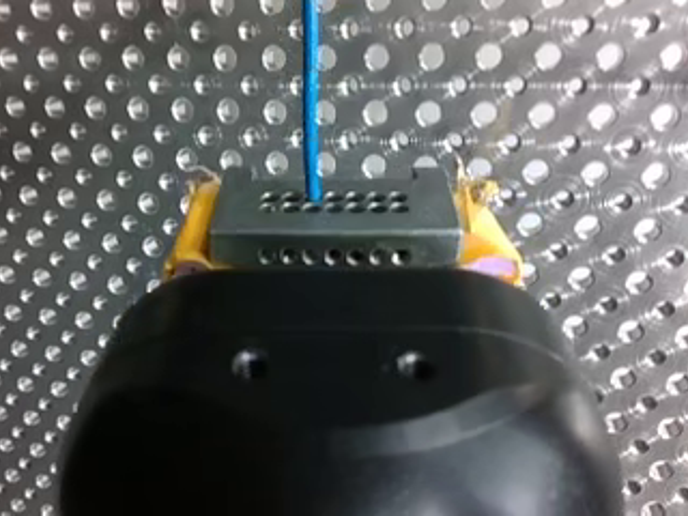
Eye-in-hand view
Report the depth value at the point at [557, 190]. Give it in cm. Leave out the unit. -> 24.3
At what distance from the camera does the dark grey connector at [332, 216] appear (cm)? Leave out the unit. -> 11.3
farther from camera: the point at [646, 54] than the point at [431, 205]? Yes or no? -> yes
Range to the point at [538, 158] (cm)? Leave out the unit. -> 24.1
